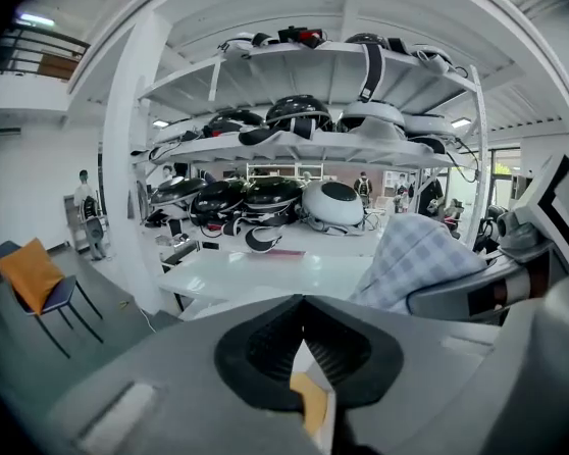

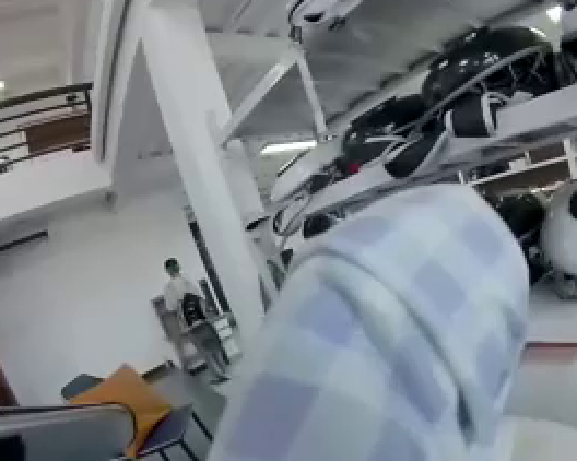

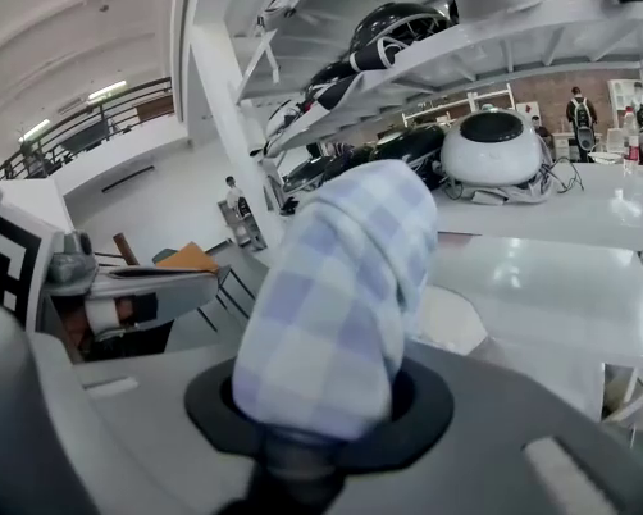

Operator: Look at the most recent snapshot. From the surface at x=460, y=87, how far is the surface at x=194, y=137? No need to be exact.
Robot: 4078 millimeters
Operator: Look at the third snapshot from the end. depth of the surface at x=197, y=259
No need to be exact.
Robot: 1250 millimeters
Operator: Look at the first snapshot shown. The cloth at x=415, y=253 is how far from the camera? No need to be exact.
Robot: 125 millimeters
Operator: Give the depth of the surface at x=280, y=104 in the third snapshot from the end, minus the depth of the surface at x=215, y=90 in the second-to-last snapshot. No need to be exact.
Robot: -1014 millimeters
